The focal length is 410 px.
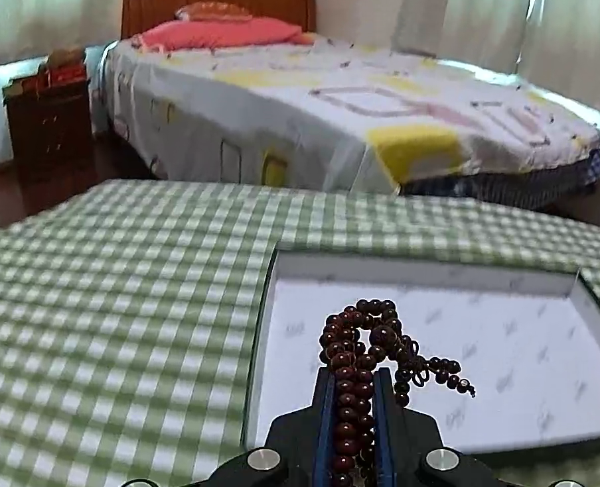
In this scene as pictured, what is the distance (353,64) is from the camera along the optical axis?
1.394m

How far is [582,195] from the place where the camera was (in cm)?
152.2

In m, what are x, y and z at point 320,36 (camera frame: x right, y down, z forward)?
(0.096, -1.394, 2.505)

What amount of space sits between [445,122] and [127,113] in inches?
54.18

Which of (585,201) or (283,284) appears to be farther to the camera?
(585,201)

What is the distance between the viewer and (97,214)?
1.618ft

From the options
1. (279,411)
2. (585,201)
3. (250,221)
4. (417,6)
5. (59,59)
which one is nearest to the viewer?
(279,411)

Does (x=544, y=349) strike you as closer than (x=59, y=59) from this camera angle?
Yes

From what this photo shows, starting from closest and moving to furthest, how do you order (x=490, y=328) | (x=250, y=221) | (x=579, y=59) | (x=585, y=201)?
(x=490, y=328) < (x=250, y=221) < (x=579, y=59) < (x=585, y=201)

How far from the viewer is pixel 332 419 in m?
0.098

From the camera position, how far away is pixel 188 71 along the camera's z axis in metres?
1.115

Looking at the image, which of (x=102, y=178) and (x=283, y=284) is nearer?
(x=283, y=284)

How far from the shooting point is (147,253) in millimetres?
425

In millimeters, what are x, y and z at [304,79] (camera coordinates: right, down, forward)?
(3, -423, 994)

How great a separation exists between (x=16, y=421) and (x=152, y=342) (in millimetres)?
136

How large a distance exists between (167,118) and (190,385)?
1.100 m

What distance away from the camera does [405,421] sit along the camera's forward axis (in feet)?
0.295

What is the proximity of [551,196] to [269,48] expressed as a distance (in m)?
1.417

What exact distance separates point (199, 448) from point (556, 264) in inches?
17.43

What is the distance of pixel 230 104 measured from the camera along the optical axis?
88.3 cm

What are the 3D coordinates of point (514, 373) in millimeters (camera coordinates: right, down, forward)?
(176, 107, 294)

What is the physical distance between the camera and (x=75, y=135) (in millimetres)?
1823

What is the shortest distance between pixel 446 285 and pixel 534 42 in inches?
66.03
